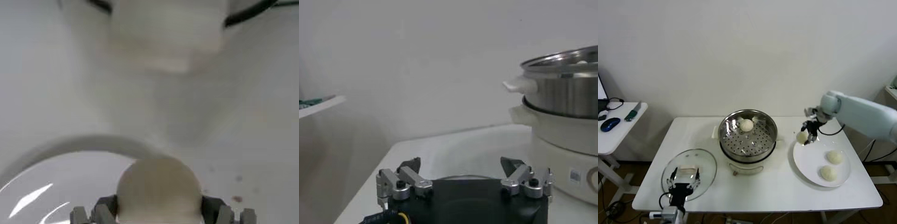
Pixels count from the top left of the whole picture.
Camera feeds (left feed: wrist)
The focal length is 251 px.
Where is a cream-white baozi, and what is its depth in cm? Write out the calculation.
Position in the image: (157, 190)
Opposite edges: (116, 191), (201, 191)
Span in the image = 201 - 116 = 85 px
True span ~ 7.7 cm
Distance = focal length * true span / span in the image = 251 * 7.7 / 85 = 22.7 cm
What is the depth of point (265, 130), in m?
0.383
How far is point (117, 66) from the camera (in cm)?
36.6
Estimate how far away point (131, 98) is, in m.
0.364
